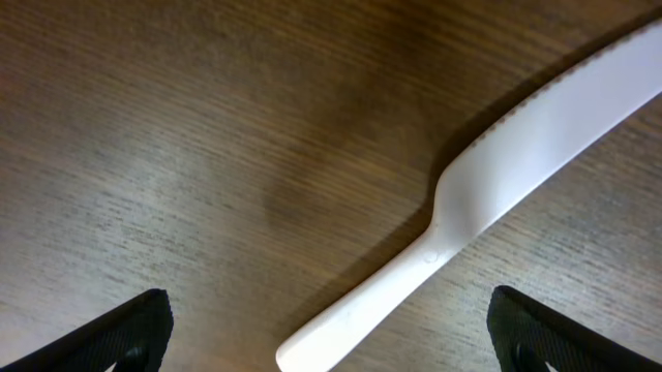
Question: Find the real distance, not the image one, between pixel (309, 133) and pixel (26, 269). No need to be exact.
Answer: 142 mm

Question: Find the real distance, not the image one, between pixel (560, 94) and pixel (48, 238). No need to be exact.
Answer: 182 mm

Question: Find the real distance, not the image one, between pixel (14, 181) and pixel (257, 73). No need to be exact.
Answer: 103 mm

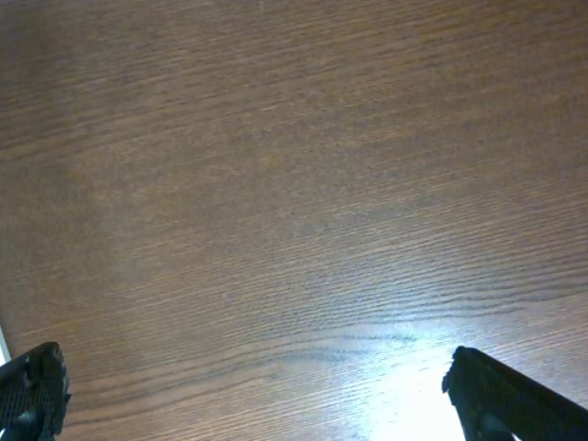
Question: Find the real distance, not the image one, between pixel (292, 306) and pixel (69, 338). No need to be exact.
Answer: 146 mm

Question: Find the real distance, not the image one, between pixel (103, 88) and pixel (224, 125). No need to be exact.
Answer: 79 mm

Question: Find the real distance, not the image one, between pixel (184, 384) and pixel (482, 70). No need to be exact.
Answer: 280 mm

